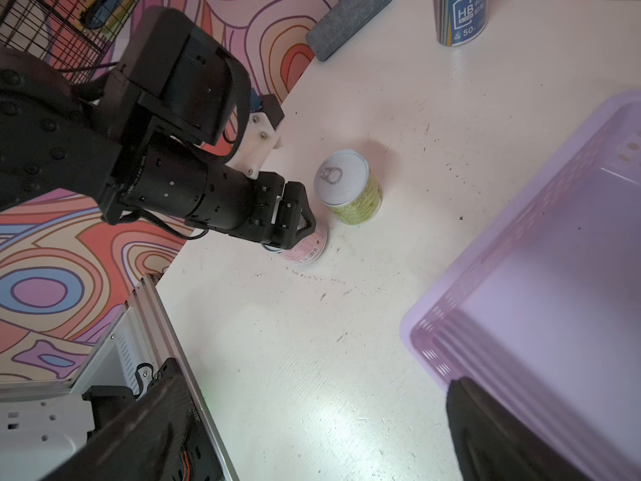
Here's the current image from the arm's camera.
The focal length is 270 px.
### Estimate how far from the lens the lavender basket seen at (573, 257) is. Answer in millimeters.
Roughly 255 mm.

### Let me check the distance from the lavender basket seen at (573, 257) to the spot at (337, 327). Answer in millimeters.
I'd say 255 mm.

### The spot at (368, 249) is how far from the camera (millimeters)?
Maybe 360 mm.

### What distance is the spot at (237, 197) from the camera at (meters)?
Around 0.255 m.

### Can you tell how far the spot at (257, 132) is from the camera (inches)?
It's 11.3 in away.

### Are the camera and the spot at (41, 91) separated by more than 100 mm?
Yes.

